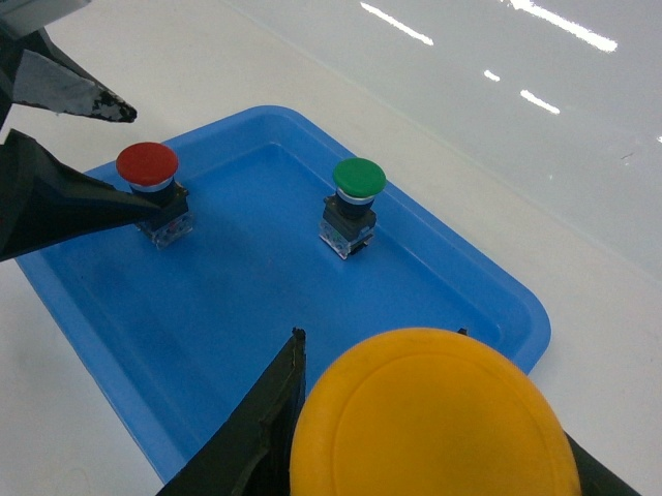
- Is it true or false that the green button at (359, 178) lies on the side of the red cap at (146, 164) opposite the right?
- false
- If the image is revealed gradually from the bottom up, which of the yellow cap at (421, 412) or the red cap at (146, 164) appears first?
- the yellow cap
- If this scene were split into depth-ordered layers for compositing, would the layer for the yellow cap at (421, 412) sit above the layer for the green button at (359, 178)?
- yes
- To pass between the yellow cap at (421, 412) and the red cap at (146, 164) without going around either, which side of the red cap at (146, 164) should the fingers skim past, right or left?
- right
